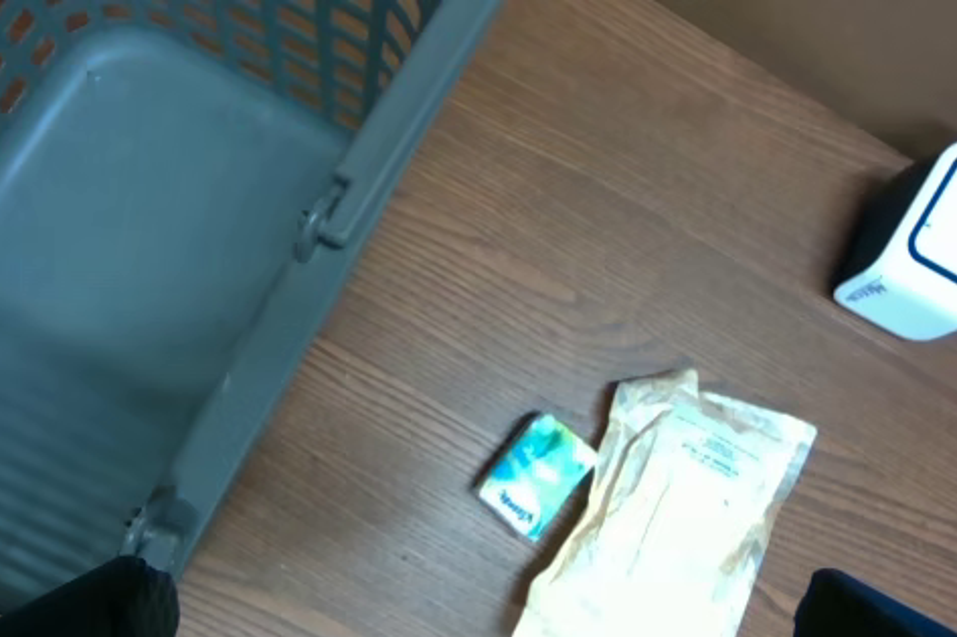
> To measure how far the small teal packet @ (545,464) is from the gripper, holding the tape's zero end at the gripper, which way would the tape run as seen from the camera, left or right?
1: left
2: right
2
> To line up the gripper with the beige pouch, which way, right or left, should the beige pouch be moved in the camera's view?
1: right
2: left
2
